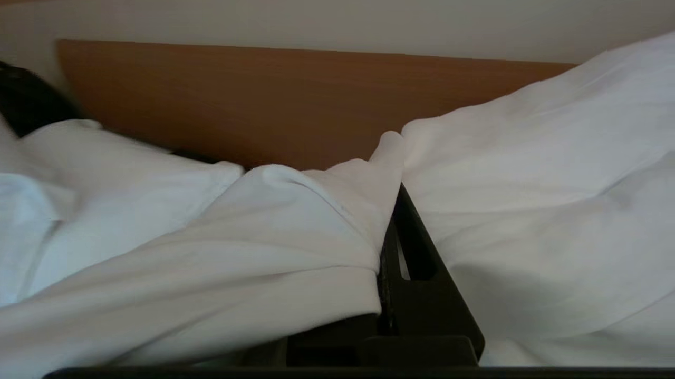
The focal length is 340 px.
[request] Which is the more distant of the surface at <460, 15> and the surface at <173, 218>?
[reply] The surface at <173, 218>
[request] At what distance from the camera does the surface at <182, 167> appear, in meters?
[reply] Approximately 0.694 m
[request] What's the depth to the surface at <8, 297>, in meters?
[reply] Approximately 0.541 m
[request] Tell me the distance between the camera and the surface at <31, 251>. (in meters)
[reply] Approximately 0.554 m
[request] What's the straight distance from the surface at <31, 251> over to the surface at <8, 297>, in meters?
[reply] Approximately 0.077 m
